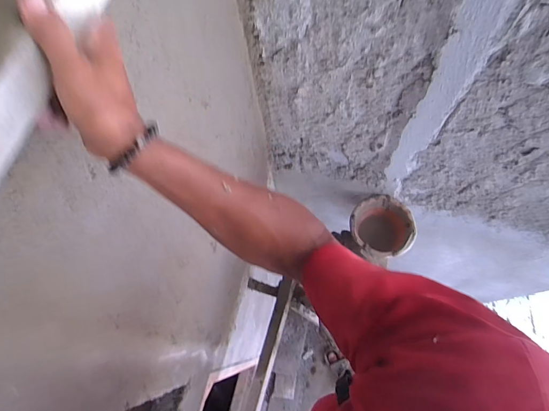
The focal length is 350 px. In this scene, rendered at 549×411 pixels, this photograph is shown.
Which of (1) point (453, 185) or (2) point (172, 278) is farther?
(1) point (453, 185)

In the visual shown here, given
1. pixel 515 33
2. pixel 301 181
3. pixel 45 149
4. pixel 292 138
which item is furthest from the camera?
pixel 301 181

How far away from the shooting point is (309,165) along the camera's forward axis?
54.27 inches

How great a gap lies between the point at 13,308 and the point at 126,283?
0.672 feet

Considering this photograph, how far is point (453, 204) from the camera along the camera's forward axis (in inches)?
55.32

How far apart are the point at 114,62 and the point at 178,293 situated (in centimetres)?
62.0

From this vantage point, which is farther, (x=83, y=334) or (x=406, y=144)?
(x=406, y=144)

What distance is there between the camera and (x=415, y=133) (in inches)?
39.36

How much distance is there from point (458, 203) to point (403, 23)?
921mm

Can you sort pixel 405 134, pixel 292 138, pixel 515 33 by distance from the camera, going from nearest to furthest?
pixel 515 33, pixel 405 134, pixel 292 138

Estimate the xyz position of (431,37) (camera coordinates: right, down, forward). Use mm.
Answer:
(327, -350, 705)

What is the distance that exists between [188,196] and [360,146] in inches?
36.62

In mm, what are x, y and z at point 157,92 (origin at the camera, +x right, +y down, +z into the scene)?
(-174, -171, 544)

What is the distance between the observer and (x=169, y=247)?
70.3cm

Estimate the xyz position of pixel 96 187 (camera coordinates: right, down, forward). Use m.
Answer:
(-0.222, -0.023, 0.459)

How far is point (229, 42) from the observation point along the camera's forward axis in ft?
2.52

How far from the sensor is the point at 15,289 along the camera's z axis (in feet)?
1.23

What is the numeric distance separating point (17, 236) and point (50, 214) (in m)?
0.04

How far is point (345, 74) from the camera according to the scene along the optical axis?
2.872 ft

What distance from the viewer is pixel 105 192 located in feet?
1.57

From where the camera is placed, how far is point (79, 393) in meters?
0.53

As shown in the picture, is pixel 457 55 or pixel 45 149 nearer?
pixel 45 149

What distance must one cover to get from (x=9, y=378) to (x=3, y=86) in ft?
1.04
